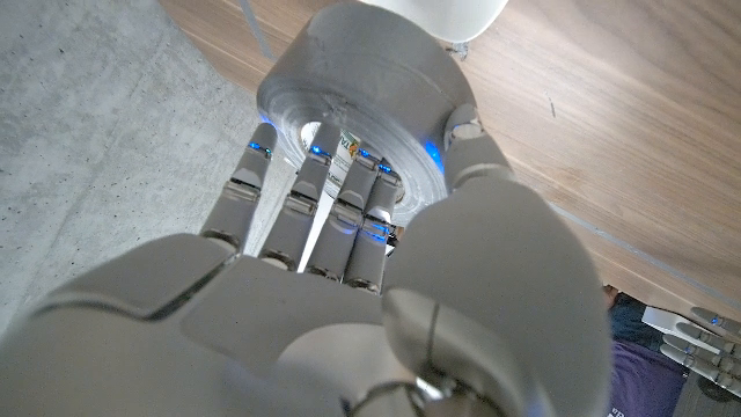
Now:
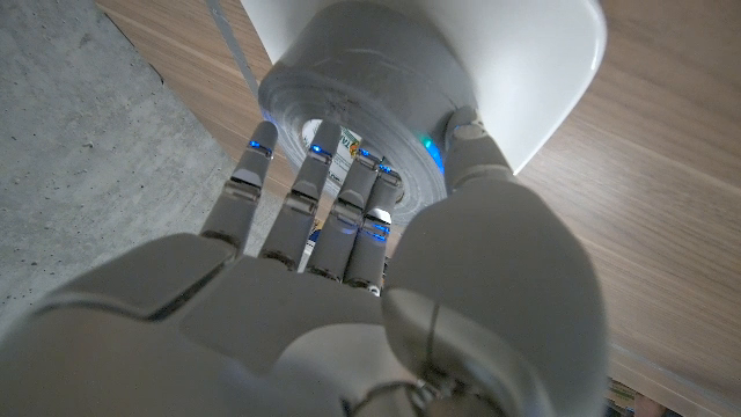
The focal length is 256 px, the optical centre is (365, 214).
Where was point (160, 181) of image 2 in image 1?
[87, 47]
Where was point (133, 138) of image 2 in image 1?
out of view
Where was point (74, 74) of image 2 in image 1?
out of view
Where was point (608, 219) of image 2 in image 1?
[664, 20]
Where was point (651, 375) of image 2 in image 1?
[624, 262]
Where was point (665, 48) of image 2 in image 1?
out of view
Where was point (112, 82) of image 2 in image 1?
out of view
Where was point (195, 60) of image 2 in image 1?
out of view
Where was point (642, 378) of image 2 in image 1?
[613, 266]
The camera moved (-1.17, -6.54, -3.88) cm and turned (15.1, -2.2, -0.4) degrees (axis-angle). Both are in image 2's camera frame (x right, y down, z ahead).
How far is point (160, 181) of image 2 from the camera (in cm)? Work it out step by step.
Match in image 1: (87, 47)
Lens distortion: small, but non-square pixels can throw off triangulation
Depth by eye ≈ 48.8 cm
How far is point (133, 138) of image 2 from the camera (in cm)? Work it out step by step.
Match in image 1: out of view, so can't triangulate
Depth by eye ≈ 41.0 cm
